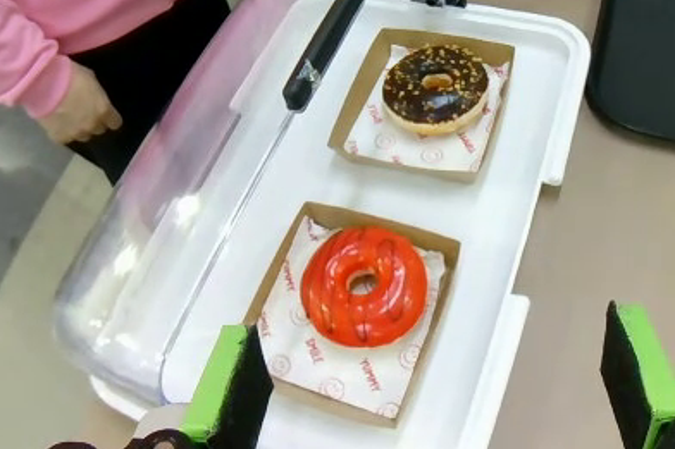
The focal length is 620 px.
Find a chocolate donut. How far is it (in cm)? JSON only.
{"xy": [438, 88], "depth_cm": 54.1}
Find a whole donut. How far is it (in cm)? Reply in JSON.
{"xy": [376, 317], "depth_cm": 41.8}
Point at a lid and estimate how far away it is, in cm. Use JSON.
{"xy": [138, 274], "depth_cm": 30.7}
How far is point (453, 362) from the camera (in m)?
0.424
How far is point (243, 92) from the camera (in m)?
0.342
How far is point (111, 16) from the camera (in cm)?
70.1
